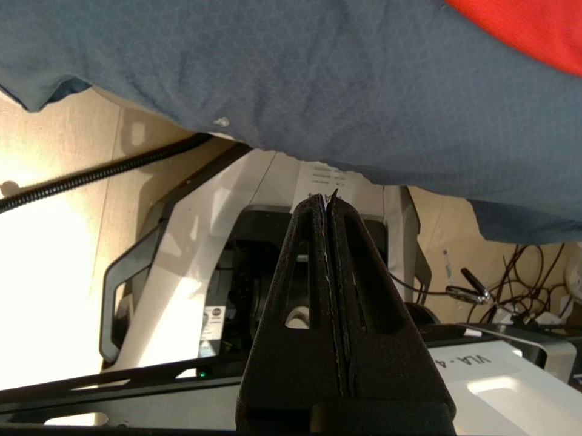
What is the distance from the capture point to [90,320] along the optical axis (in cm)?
76.2

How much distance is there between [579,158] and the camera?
0.327 m

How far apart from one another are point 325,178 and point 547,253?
1.042 m

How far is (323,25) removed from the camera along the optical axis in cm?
21.1

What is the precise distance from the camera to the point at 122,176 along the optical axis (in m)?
0.706

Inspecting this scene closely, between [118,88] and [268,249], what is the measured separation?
0.412m

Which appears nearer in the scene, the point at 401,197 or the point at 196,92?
the point at 196,92

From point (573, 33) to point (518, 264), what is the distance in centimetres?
114.2

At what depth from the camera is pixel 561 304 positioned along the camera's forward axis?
4.399ft

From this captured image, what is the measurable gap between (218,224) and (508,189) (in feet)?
1.166

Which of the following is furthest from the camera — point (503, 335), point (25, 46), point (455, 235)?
point (455, 235)

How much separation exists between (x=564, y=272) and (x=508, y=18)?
4.528 feet

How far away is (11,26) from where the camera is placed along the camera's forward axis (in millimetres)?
201

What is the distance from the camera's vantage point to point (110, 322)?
55.9 cm

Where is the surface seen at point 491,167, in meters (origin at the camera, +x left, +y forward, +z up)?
(-0.166, 0.325, 0.042)

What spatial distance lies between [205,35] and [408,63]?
0.119 meters

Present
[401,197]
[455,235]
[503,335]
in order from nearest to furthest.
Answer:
[503,335] → [401,197] → [455,235]

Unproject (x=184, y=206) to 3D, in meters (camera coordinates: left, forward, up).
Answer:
(0.145, 0.538, 0.015)

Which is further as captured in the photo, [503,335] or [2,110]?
[2,110]

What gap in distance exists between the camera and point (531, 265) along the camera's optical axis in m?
1.253

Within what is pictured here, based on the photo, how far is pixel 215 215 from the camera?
54.5 cm

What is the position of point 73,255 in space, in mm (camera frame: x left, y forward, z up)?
(394, 710, -68)

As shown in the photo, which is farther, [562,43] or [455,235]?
[455,235]
